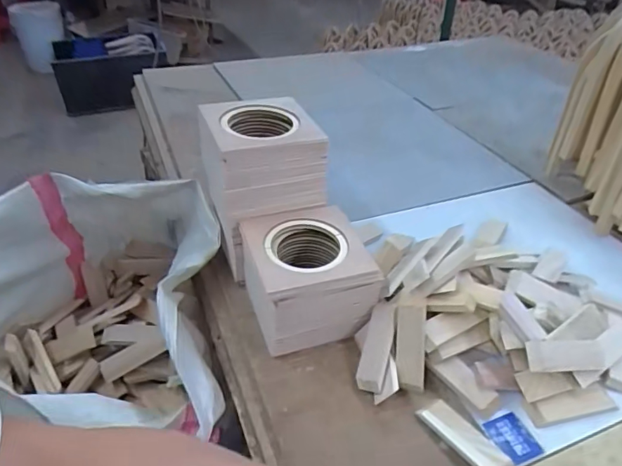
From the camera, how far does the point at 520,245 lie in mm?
659

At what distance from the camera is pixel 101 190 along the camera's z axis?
2.016 ft

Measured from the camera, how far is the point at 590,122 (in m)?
0.76

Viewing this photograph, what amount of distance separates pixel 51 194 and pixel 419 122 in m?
0.76

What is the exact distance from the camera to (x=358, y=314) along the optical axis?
53.3 cm

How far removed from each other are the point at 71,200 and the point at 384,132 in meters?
0.69

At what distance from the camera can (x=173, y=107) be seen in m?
1.12

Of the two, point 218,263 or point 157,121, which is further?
point 157,121

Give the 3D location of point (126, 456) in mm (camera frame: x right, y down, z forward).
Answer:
(-111, 134, 280)

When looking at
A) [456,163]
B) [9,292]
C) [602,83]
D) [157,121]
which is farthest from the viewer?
[157,121]

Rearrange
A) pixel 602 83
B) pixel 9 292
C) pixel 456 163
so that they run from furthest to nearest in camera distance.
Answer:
pixel 456 163, pixel 602 83, pixel 9 292

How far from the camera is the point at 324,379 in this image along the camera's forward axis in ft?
1.68

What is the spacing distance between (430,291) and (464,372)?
3.64 inches

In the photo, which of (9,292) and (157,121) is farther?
(157,121)

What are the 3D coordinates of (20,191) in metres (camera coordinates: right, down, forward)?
(-0.353, -0.051, 0.566)

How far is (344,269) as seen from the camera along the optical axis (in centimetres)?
48.7

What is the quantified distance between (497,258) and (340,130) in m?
0.60

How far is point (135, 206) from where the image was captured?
670mm

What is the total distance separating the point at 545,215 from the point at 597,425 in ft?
1.23

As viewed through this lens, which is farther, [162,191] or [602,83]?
[602,83]

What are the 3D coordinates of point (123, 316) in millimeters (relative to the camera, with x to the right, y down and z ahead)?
(-281, 125, 698)

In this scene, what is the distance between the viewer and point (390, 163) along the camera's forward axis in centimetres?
97.4

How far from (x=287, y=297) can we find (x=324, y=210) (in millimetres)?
147
